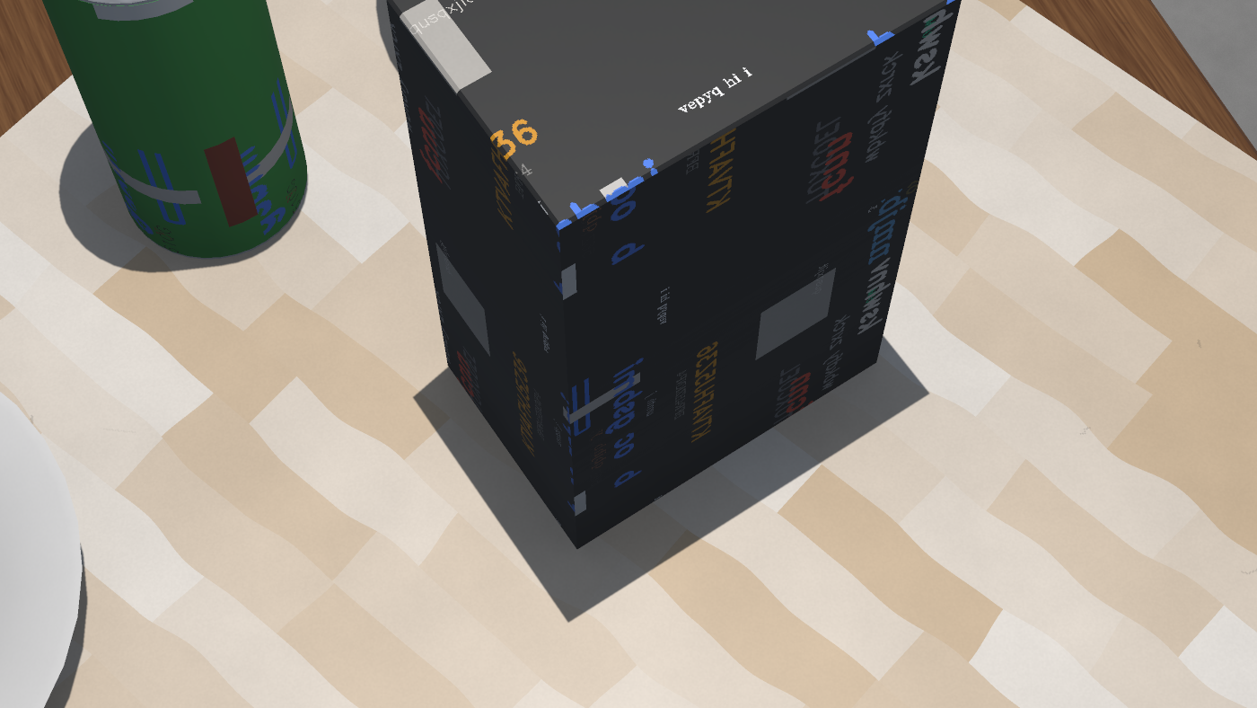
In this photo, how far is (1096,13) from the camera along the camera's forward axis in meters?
0.675

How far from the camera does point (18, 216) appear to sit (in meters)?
0.643

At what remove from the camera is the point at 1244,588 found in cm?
59.4

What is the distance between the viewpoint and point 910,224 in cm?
64.2

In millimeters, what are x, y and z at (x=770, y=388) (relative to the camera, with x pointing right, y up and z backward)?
(38, -9, -587)

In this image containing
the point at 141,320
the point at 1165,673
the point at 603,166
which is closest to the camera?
the point at 603,166

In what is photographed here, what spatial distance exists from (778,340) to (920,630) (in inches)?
3.56

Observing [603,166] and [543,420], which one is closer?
[603,166]

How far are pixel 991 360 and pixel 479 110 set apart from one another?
22.4cm

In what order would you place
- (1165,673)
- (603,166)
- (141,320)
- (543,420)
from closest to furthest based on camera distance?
1. (603,166)
2. (543,420)
3. (1165,673)
4. (141,320)

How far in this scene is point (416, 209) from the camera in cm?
64.4

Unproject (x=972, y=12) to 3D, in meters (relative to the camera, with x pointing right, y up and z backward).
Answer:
(0.104, 0.104, -0.674)

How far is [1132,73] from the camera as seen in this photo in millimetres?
666

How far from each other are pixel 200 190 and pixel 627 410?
14.2 centimetres

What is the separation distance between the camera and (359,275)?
2.082 ft

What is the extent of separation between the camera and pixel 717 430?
58.8cm

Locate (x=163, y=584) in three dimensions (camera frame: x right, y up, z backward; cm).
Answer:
(-12.4, -6.2, -59.4)

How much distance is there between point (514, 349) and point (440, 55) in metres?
0.098

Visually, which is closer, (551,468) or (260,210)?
(551,468)

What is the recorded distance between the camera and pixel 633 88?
452 millimetres

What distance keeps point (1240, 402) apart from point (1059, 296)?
5.8 centimetres

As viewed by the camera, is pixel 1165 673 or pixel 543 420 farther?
pixel 1165 673

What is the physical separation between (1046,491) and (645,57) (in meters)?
0.211
